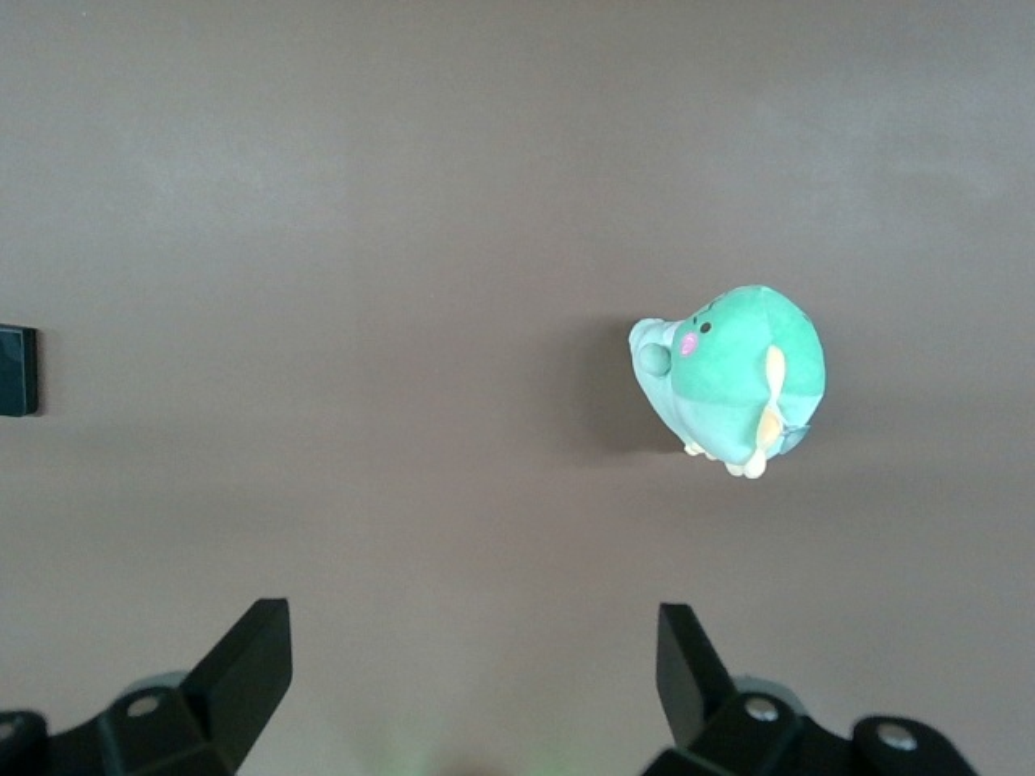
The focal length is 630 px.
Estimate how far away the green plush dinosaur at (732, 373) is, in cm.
43.0
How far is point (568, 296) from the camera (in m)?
0.573
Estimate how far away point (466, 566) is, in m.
0.626
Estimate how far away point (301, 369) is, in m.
0.586
